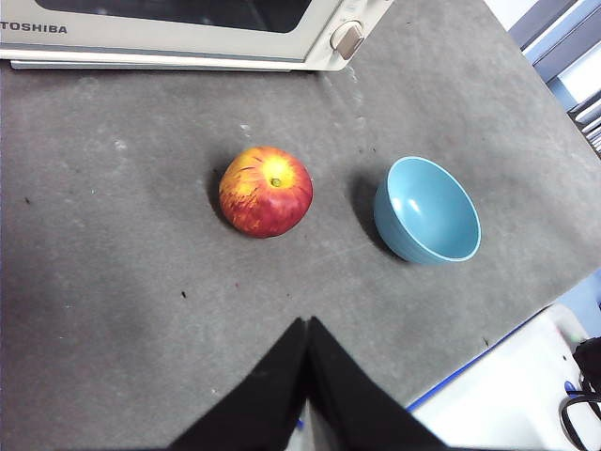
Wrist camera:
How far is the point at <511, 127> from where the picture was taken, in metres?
0.751m.

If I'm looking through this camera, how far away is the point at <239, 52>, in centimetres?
41.7cm.

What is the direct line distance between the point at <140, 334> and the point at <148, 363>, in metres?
0.021m.

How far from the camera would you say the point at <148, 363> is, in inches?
11.3in.

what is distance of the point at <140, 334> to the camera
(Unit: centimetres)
29.2cm.

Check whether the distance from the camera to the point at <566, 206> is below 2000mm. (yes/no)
Yes.

